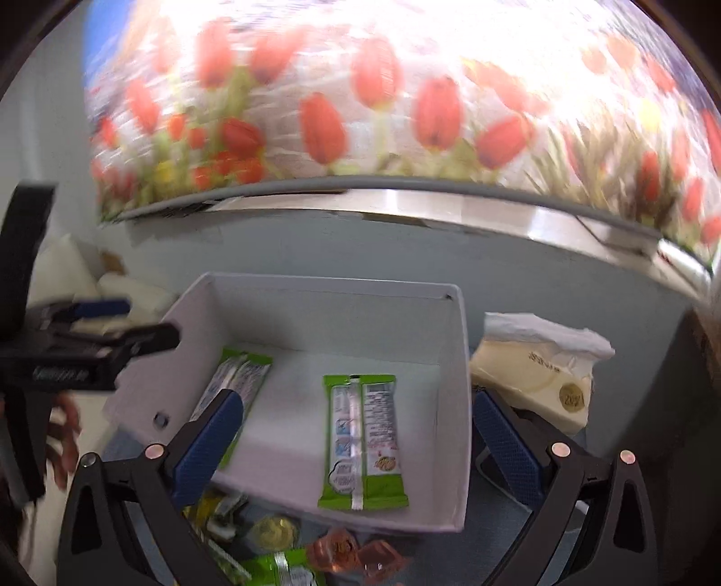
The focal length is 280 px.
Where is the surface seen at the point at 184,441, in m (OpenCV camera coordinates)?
(-0.055, 0.042, 0.070)

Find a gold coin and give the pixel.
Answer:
(275, 532)

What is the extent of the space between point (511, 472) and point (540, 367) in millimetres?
181

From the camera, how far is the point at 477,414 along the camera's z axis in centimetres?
10.2

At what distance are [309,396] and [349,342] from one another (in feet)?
0.256

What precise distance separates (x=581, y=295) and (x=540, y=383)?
217mm

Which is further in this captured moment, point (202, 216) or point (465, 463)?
point (202, 216)

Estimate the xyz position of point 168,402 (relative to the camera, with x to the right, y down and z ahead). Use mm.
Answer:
(-204, 100, 240)

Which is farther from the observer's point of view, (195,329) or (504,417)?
(195,329)

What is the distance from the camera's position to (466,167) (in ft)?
0.929

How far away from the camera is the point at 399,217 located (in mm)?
361

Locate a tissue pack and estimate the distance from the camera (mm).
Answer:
(536, 374), 206 mm

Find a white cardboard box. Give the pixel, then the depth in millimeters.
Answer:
(325, 316), 305 millimeters

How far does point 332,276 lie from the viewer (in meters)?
0.463

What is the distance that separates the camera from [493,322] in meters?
0.203

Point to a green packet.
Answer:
[280, 568]

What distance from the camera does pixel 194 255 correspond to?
575 mm

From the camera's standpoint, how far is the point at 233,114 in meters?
0.295

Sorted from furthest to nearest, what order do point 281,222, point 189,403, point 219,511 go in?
point 281,222
point 189,403
point 219,511

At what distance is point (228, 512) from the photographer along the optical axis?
0.590 ft

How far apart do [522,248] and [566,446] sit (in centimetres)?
32.2
